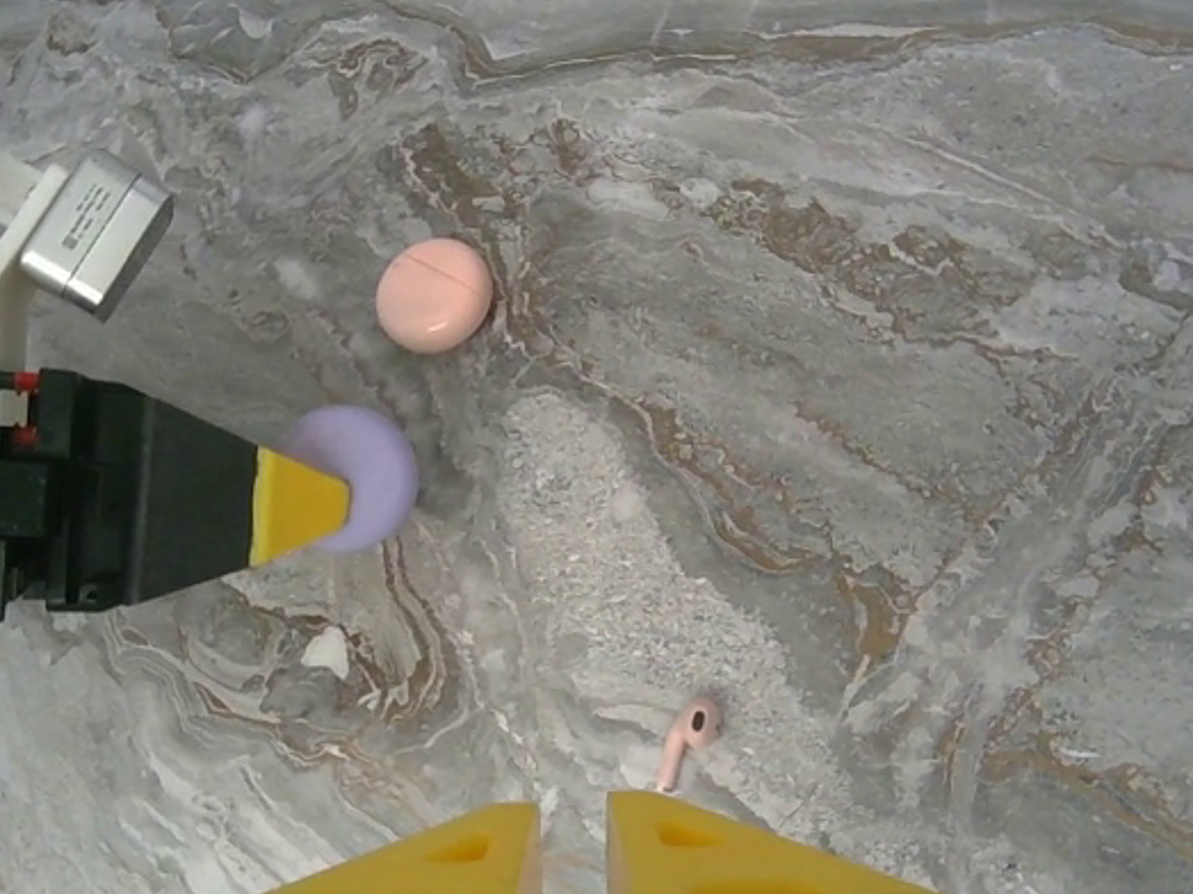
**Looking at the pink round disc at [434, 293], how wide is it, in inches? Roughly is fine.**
2 inches.

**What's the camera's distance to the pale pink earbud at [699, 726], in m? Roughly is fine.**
0.28 metres.

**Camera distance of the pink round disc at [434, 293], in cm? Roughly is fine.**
36 centimetres.

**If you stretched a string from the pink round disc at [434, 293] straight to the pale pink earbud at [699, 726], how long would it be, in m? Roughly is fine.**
0.20 metres.

